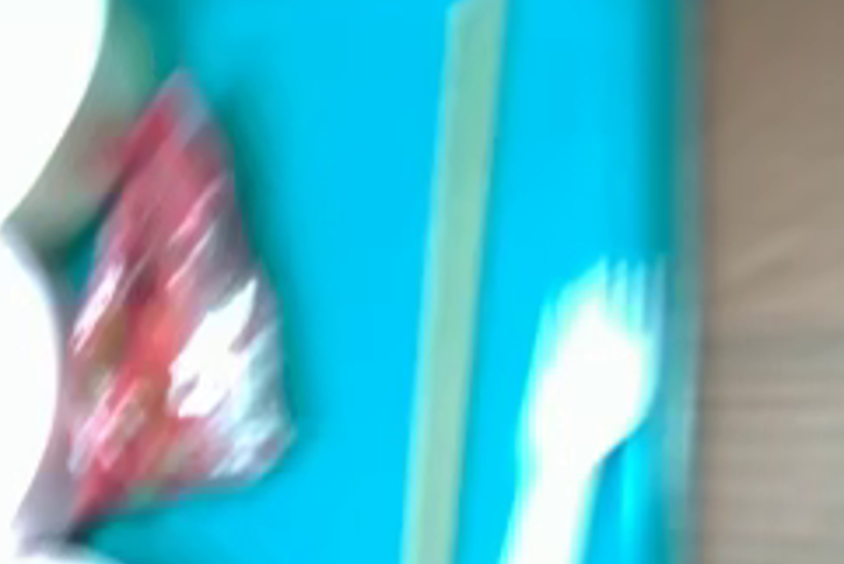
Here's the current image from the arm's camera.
If the image were rotated by four quarter turns, would the red wrapper sit on the right or left?
=> left
If this photo were placed immediately to the right of another photo, would the red wrapper be closer to the join than to this photo's outer edge?
=> yes
